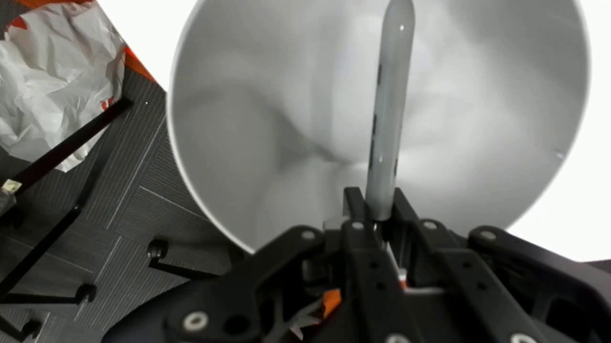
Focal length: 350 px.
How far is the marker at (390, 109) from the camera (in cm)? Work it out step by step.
Actual span ≈ 1.1 cm
Endpoints: (374, 108), (403, 111)
Span in pixels = √((403 − 374)² + (111 − 108)²) = 29 px
Distance from the camera = focal length × actual span / span in pixels = 350 × 1.1 / 29 = 13.3 cm
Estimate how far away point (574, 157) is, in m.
0.232
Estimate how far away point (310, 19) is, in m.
0.183
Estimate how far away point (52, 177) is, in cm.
109.8
